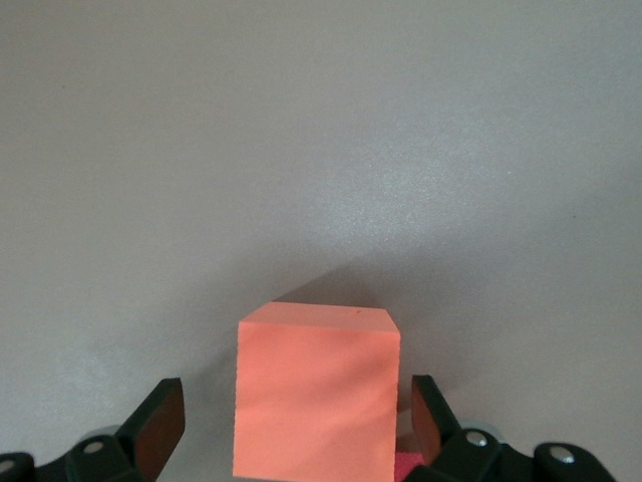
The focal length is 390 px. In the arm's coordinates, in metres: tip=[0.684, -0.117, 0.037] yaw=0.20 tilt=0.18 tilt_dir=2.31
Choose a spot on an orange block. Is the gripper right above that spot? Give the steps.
Orange block: at (315, 419)
Spot straight below the gripper: (297, 384)
Error right in the picture ≈ 0.010 m
Error up in the picture ≈ -0.007 m
Picture right, in the arm's axes = (cos(yaw), sin(yaw)) = (cos(0.20), sin(0.20)) = (0.980, 0.199)
Picture up, in the arm's axes = (-sin(yaw), cos(yaw)) = (-0.199, 0.980)
Move = error right * picture right + error up * picture up = 0.010 * (0.980, 0.199) + (-0.007) * (-0.199, 0.980) = (0.011, -0.005) m
New position = tip + move = (0.684, -0.117) + (0.011, -0.005) = (0.695, -0.122) m
Length of the move = sqrt(0.011^2 + (-0.005)^2) = 0.012 m
Lined up (within 0.02 m)? 0.012 < 0.02, so yes
